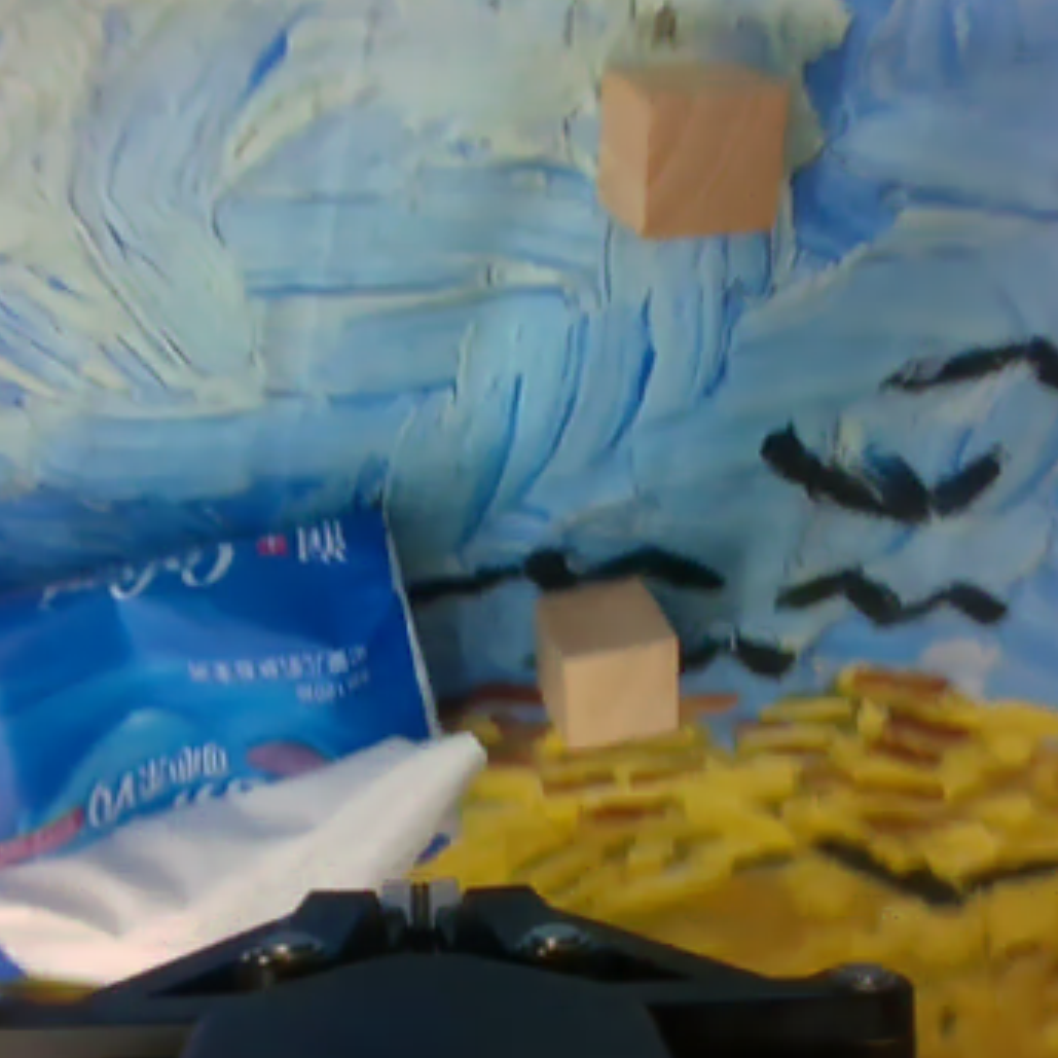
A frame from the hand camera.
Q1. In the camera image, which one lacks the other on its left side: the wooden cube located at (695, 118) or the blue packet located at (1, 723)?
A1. The blue packet

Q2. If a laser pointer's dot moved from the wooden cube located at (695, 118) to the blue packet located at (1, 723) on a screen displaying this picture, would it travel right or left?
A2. Left

